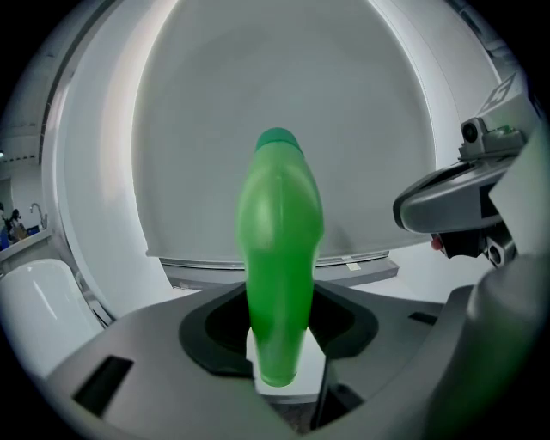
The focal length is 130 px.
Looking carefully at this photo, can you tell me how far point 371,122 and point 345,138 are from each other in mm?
66

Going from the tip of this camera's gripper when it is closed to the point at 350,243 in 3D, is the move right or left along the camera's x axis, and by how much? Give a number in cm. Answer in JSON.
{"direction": "right", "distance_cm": 13.5}

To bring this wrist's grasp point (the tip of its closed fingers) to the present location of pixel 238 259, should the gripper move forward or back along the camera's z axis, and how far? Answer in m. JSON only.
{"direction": "forward", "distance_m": 0.135}

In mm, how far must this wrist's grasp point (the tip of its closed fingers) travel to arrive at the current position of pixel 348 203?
173

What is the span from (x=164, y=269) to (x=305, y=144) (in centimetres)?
64.5

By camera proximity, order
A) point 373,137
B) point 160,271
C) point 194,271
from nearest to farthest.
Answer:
point 373,137, point 160,271, point 194,271

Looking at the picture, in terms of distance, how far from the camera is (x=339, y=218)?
215mm

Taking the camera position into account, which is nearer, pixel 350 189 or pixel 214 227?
pixel 350 189

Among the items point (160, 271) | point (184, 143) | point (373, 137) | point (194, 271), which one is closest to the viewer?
point (373, 137)

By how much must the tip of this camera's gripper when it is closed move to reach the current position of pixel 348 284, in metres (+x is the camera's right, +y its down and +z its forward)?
(0.231, 0.164, 0.255)

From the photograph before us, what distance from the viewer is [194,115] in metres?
0.18

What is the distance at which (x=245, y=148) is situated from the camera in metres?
0.19

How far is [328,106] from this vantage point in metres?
0.17

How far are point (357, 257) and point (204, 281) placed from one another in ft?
1.89

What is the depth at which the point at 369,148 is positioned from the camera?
179mm

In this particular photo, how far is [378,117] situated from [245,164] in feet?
0.84

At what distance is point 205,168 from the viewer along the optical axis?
0.672 ft

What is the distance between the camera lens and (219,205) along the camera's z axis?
0.22 m

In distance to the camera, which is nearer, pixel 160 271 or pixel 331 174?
pixel 331 174

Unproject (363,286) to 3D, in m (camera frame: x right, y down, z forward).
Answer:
(0.294, 0.226, 0.353)

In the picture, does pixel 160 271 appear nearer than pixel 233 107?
No

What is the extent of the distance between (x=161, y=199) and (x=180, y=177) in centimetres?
7.7

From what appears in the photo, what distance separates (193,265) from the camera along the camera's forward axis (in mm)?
457

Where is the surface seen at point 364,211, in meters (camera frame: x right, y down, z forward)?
(0.163, -0.012, 0.209)

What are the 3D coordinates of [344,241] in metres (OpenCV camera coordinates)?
(0.129, 0.042, 0.225)

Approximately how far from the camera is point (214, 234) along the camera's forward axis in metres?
0.24

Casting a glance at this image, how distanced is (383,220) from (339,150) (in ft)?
0.52
